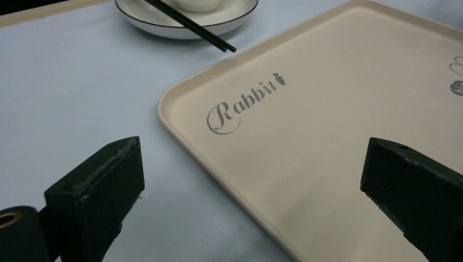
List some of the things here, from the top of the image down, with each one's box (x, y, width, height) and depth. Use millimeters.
- black chopstick: [145, 0, 91, 52], 242 mm
- white plate: [115, 0, 144, 39], 319 mm
- beige plastic tray: [158, 1, 305, 261], 210 mm

